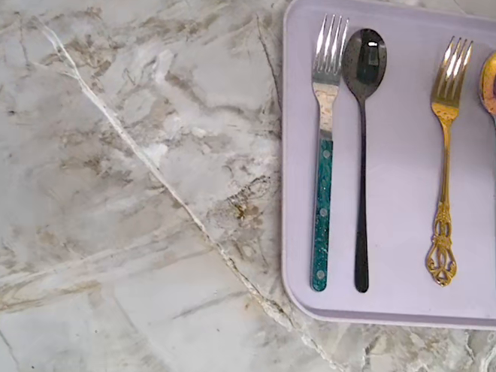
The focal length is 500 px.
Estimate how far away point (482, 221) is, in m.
0.422
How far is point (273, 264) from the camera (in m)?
0.384
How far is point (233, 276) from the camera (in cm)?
37.6
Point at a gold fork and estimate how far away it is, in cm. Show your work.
Pixel: (441, 265)
Edge pixels: (437, 282), (454, 39)
Size in pixels = √((454 − 437)² + (282 − 39)²) = 244 px
True size ≈ 20.2 cm
Distance = focal length × true size ÷ size in pixels = 500 × 20.2 ÷ 244 = 41.4 cm
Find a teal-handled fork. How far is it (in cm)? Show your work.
Pixel: (331, 40)
Edge pixels: (311, 283), (332, 14)
Size in pixels = √((332 − 311)² + (283 − 14)²) = 270 px
True size ≈ 22.3 cm
Distance = focal length × true size ÷ size in pixels = 500 × 22.3 ÷ 270 = 41.3 cm
